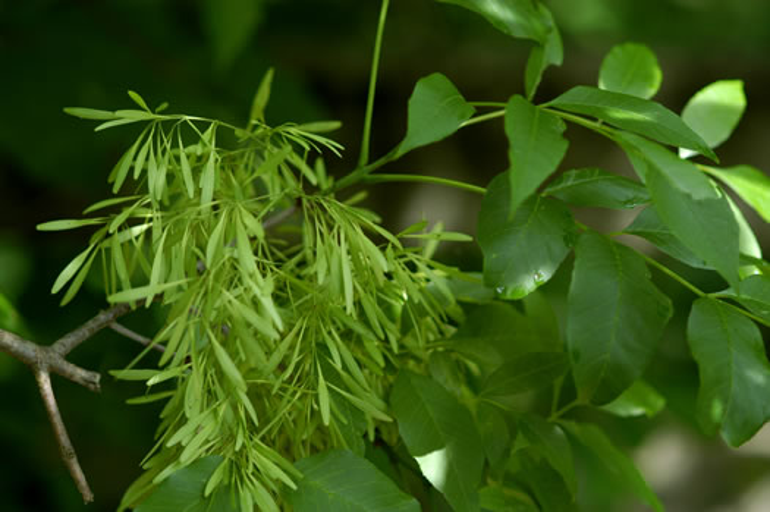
- Give me the depth of the twig @ (62, 434). [metres]
- 0.604 m
- For a two-finger grasp, how wide is the green leaflet @ (612, 317), in metres?
- 0.048 m
- Looking at the twig @ (62, 434), how wide is it, in metres?
- 0.006 m
- What would the twig @ (62, 434) measure tip to tip, in metres?
- 0.071 m
- Estimate the actual length of the green leaflet @ (612, 317). [metres]
- 0.077 m
- In this picture, how far from the camera is the green leaflet @ (612, 317), in metres?
- 0.583 m
